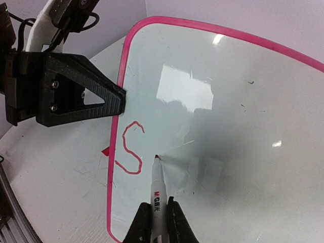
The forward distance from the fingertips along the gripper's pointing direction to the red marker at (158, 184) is 0.5 inches.
